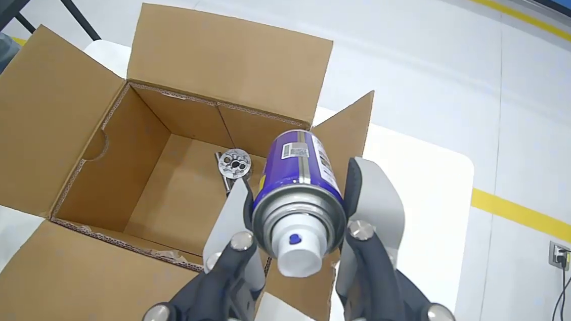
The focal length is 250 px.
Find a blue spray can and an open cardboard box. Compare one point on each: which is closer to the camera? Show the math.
Blue spray can: pixel (298, 175), depth ≈ 10.7 cm
Open cardboard box: pixel (42, 113), depth ≈ 30.7 cm
Comparison: 10.7 < 30.7
Answer: blue spray can
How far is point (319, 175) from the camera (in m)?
0.112
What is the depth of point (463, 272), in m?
1.052
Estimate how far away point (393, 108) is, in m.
1.348
